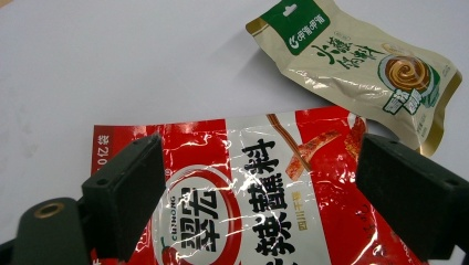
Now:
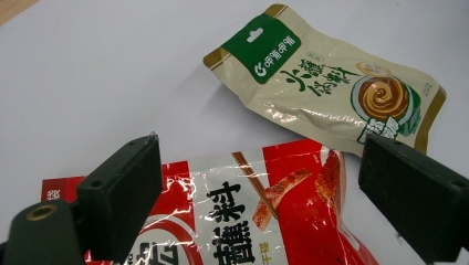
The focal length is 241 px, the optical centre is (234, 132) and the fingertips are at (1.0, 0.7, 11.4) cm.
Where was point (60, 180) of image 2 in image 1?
[109, 127]
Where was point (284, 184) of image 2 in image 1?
[316, 142]
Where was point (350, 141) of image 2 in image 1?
[376, 109]
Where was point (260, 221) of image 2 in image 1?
[293, 173]
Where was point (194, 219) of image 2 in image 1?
[230, 170]
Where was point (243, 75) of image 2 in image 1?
[280, 45]
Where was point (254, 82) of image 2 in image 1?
[288, 53]
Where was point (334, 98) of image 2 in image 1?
[362, 71]
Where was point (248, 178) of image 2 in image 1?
[282, 136]
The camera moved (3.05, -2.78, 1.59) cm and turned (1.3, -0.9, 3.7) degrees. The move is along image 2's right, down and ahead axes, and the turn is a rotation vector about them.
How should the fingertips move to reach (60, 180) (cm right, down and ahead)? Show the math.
Same point in image 1: (109, 127)
Lens distortion: small
Without the rotation = (109, 127) rotated by (-1.3, 0.9, -3.7) degrees = (114, 140)
Parallax in x = 114 - 60 = 54 px
Pixels from centre = 114 - 234 = -120 px
Depth = (focal length * move right - pixels from centre * move ahead) / parallax = (241 * 3.05 - (-120) * 1.59) / 54 = (735.05 - (-190.8)) / 54 = 925.85 / 54 = 17.1 cm
Right of the camera ~ -12.5 cm
Down from the camera ~ 3.4 cm
From the fingertips = (right, down, depth) - fingertips = (-12.5, 3.4, 17.1) - (1.0, 0.7, 11.4) = (-13.5, 2.7, 5.7) cm
Between the fingers? no
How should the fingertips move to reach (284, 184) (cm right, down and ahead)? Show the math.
Same point in image 1: (316, 142)
Lens distortion: small
Without the rotation = (316, 142) rotated by (-1.3, 0.9, -3.7) degrees = (321, 142)
Parallax in y = 142 - 184 = -42 px
Pixels from centre = 142 - 132 = 10 px
Depth = (focal length * move down - pixels from centre * move ahead) / parallax = (241 * (-2.78) - 10 * 1.59) / (-42) = (-669.98 - 15.9) / (-42) = -685.88 / (-42) = 16.3 cm
Right of the camera = (x - centre x) * depth / focal length = (284 - 234) * 16.3 / 241 = 3.4 cm
Down from the camera = (y - centre y) * depth / focal length = (184 - 132) * 16.3 / 241 = 3.5 cm
From the fingertips = (right, down, depth) - fingertips = (3.4, 3.5, 16.3) - (1.0, 0.7, 11.4) = (2.4, 2.8, 4.9) cm
Between the fingers? no
